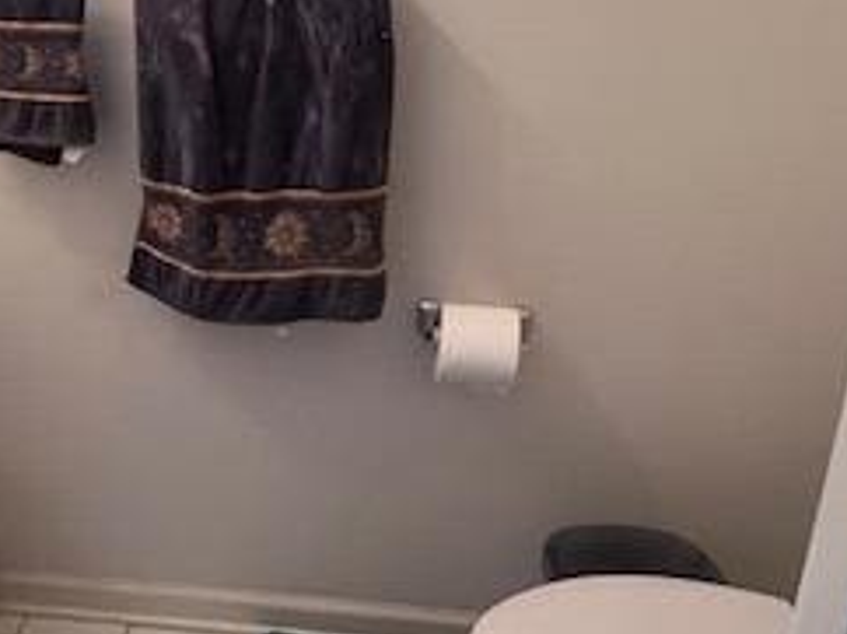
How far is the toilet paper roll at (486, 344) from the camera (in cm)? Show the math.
Endpoints: (433, 342), (526, 342)
True size ≈ 13.8 cm
Size in the image = 526 − 433 = 93 px
Focal length ≈ 970 px
Depth = focal length × true size ÷ size in the image = 970 × 13.8 ÷ 93 = 143.9 cm
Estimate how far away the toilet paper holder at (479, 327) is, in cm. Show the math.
Endpoints: (413, 324), (529, 332)
True size ≈ 18.1 cm
Size in the image = √((529 − 413)² + (332 − 324)²) = 116 px
Depth = focal length × true size ÷ size in the image = 970 × 18.1 ÷ 116 = 151.4 cm
